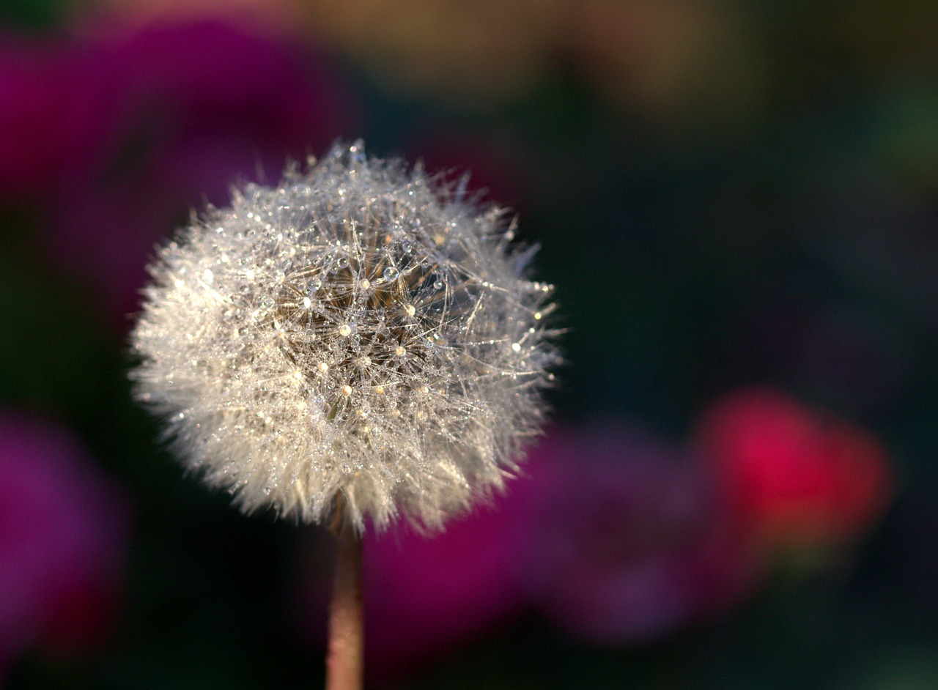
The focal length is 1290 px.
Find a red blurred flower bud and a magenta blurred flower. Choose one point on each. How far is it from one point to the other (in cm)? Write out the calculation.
Red blurred flower bud: pixel (794, 468), depth: about 24.0 cm
Magenta blurred flower: pixel (629, 538), depth: about 23.3 cm
Gap in the image plane: about 3.4 cm
Depth gap = 24.0 - 23.3 = 0.7 cm
Distance = sqrt(gap in the image plane^2 + depth gap^2) = sqrt(3.4^2 + 0.7^2) = 3.5 cm
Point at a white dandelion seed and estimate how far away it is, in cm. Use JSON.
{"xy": [346, 345], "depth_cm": 13.9}
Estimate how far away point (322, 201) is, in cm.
14.7
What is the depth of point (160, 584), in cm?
23.5
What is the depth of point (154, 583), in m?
0.235
